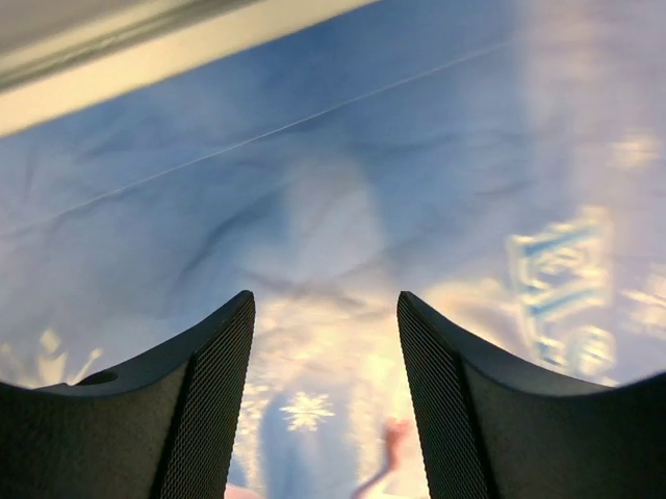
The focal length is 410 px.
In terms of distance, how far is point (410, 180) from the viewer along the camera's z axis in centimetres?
28.9

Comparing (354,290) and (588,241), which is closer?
(354,290)

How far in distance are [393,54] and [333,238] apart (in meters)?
0.127

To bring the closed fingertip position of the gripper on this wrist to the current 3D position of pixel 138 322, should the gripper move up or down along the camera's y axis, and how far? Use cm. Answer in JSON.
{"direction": "down", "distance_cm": 3.1}

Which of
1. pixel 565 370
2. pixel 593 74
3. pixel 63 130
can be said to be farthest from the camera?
pixel 565 370

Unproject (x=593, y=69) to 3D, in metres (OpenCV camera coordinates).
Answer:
(0.186, -0.131, 0.289)

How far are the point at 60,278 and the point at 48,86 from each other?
0.386ft

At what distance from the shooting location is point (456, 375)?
0.284 feet

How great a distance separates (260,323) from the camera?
30.1 centimetres

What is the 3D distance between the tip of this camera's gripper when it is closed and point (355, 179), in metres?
0.149

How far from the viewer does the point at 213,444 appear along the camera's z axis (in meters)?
0.099

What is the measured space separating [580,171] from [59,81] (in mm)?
358

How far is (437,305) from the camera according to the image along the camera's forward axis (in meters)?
0.325

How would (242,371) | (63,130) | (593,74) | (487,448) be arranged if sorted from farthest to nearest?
(593,74)
(63,130)
(242,371)
(487,448)

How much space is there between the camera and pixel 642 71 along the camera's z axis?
297 mm

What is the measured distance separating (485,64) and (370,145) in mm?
94

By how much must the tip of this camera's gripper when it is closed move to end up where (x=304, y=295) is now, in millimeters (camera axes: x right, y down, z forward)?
(-18, 14, 151)

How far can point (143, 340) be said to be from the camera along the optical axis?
0.949ft

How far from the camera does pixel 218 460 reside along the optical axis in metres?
0.102

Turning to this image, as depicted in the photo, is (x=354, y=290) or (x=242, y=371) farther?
(x=354, y=290)

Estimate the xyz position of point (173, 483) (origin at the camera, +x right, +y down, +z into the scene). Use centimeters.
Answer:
(-3.1, 4.4, 7.7)

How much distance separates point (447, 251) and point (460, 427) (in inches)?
9.40

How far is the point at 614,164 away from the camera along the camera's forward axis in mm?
317

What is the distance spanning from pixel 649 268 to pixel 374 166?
27.3 cm

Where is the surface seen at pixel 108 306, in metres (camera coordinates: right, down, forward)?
(-0.154, 0.037, 0.277)

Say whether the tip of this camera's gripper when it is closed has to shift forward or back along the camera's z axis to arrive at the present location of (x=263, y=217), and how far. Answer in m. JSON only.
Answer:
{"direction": "forward", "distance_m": 0.128}

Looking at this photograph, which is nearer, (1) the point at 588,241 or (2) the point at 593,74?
(2) the point at 593,74
